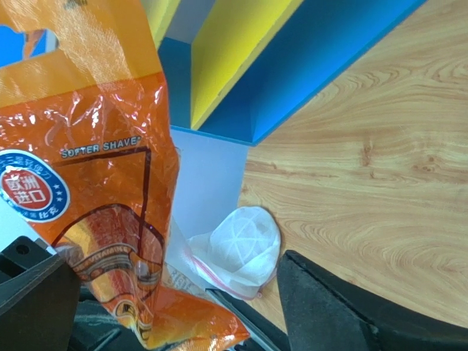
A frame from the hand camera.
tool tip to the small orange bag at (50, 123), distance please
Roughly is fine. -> It measures 7 centimeters.
